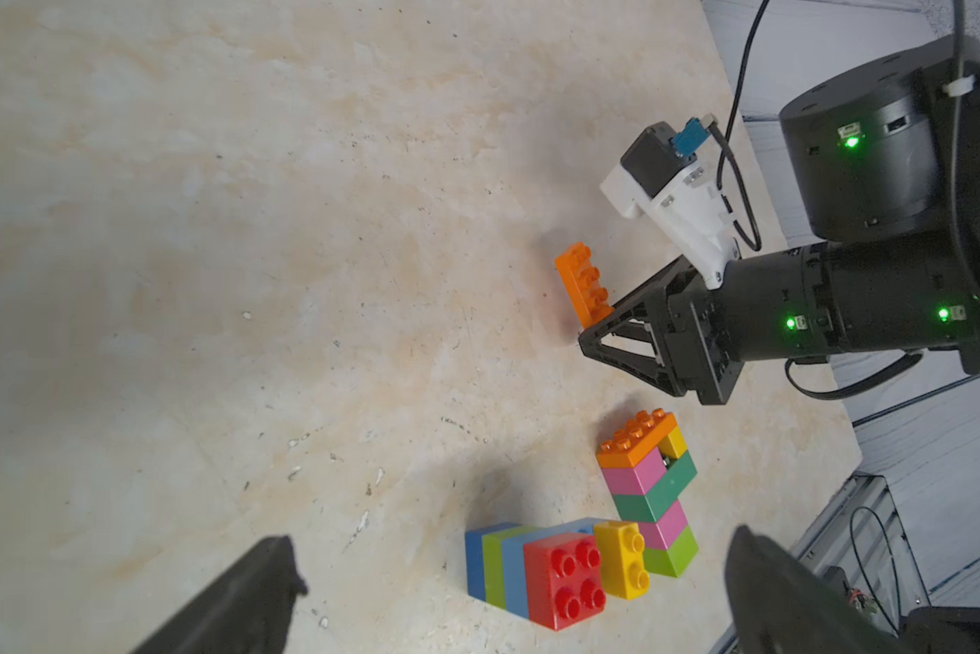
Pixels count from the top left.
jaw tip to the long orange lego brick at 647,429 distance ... 11 in
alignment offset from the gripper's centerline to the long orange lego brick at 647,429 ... right 4 in / down 6 in
